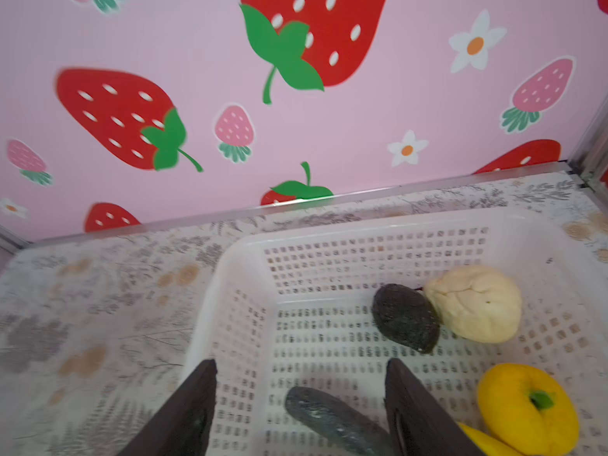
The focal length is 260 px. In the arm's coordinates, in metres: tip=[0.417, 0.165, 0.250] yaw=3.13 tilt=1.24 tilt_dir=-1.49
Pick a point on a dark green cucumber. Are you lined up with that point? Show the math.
Dark green cucumber: pixel (331, 415)
Going straight down, the gripper lands at: (350, 443)
Offset right in the image ≈ -0.015 m
Offset up in the image ≈ 0.021 m
Image right, in the arm's axes = (cos(yaw), sin(yaw)) = (cos(3.13), sin(3.13)) = (-1.000, 0.012)
Image up, in the arm's axes = (-sin(yaw), cos(yaw)) = (-0.012, -1.000)
Move = offset right · image right + offset up · image up = -0.015 · (-1.000, 0.012) + 0.021 · (-0.012, -1.000) = (0.015, -0.021) m
Target = tip + move = (0.417, 0.165) + (0.015, -0.021) = (0.432, 0.144) m
Length of the move = √(0.015² + (-0.021)²) = 0.026 m
Lined up (within 0.02 m)? 0.026 ≥ 0.02, so no
